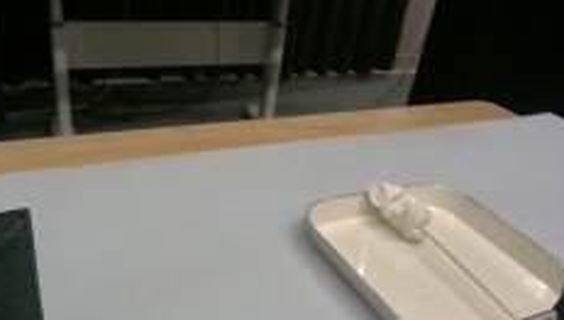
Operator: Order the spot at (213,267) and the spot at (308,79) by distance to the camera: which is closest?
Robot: Comparing how far the spot at (213,267) and the spot at (308,79) are from the camera, the nearer is the spot at (213,267).
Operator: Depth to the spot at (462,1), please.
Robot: Judging by eye, the spot at (462,1) is 4.7 ft from the camera.
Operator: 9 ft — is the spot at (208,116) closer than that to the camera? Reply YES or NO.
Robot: YES
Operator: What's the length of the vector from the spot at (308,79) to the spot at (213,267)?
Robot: From the spot at (308,79) to the spot at (213,267) it is 7.6 ft.
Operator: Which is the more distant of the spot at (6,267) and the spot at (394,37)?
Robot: Of the spot at (6,267) and the spot at (394,37), the more distant from the viewpoint is the spot at (394,37).
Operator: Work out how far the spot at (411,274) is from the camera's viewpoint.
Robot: The distance from the camera to the spot at (411,274) is 1.2 ft.
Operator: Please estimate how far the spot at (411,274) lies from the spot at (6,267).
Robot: Measured in 3D, the distance from the spot at (411,274) to the spot at (6,267) is 1.1 ft.
